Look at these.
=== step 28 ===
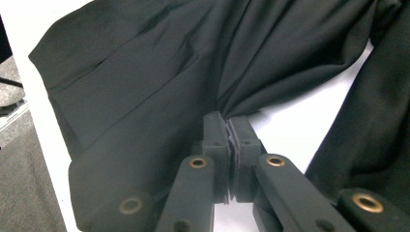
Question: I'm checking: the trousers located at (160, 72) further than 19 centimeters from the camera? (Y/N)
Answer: N

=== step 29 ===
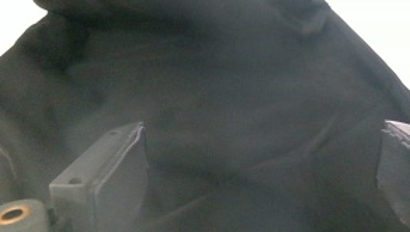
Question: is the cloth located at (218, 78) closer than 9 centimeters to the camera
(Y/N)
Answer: N

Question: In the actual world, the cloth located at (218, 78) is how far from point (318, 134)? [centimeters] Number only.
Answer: 6.6

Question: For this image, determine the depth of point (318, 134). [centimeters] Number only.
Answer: 13.2

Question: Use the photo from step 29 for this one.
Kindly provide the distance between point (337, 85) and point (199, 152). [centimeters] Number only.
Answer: 7.7

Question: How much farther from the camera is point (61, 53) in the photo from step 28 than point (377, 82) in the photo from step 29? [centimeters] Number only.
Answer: 2.7

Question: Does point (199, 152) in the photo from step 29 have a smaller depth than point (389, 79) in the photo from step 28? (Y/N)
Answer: N

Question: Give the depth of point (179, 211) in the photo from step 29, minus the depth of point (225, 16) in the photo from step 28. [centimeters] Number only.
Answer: -2.1

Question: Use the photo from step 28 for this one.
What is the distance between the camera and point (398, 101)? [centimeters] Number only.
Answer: 10.1

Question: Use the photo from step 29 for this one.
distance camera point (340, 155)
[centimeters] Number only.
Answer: 12.1

